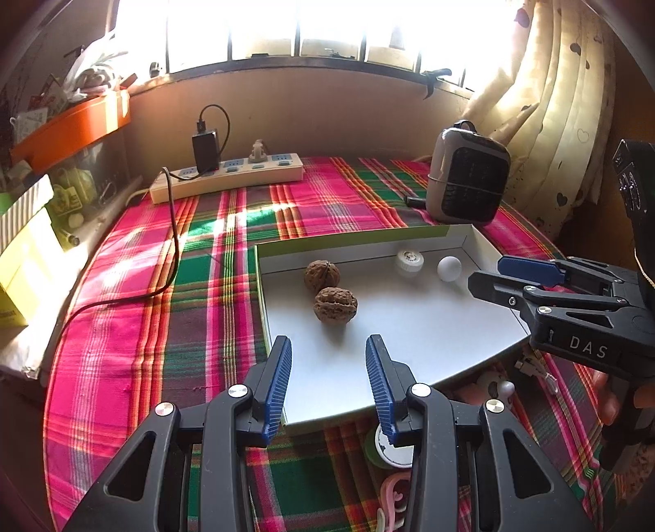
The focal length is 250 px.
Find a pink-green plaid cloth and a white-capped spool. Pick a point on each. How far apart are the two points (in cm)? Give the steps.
Pink-green plaid cloth: pixel (180, 346), depth: about 16.9 cm
White-capped spool: pixel (408, 259), depth: about 22.6 cm
Gap in the image plane: about 20.2 cm
Depth gap = 22.6 - 16.9 = 5.7 cm
Straight-line distance = sqrt(gap in the image plane^2 + depth gap^2) = sqrt(20.2^2 + 5.7^2) = 21.0 cm
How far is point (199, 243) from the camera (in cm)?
25.5
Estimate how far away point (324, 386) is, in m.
0.16
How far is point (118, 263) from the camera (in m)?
0.22
